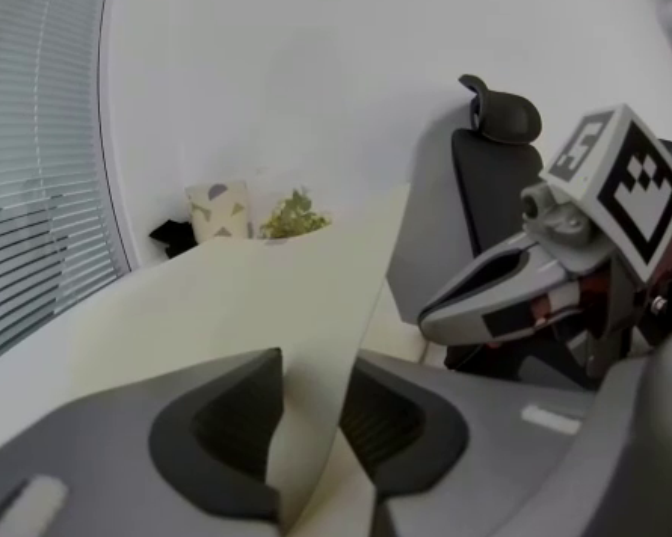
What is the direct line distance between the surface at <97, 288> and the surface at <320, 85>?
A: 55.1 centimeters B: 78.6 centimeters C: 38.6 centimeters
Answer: B
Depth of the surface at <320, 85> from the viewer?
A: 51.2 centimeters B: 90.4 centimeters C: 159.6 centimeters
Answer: A
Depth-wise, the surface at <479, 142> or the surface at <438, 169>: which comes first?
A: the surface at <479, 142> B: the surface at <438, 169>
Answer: A
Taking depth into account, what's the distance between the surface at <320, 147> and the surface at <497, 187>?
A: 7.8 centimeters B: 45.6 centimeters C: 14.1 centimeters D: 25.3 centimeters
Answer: B
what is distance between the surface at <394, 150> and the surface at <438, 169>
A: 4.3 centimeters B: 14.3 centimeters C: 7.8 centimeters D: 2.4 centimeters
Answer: B
